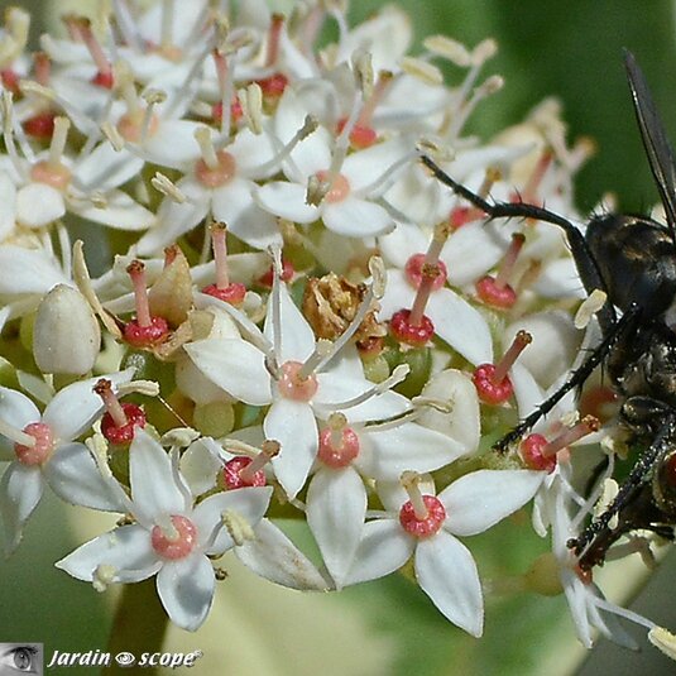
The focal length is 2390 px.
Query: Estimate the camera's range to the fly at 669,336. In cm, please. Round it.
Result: 6 cm
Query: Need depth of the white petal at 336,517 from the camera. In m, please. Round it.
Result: 0.05 m
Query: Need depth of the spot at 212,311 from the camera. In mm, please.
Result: 55 mm
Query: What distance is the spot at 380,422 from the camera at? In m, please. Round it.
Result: 0.06 m
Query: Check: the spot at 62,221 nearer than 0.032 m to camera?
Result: no
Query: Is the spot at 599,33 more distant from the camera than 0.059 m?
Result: yes
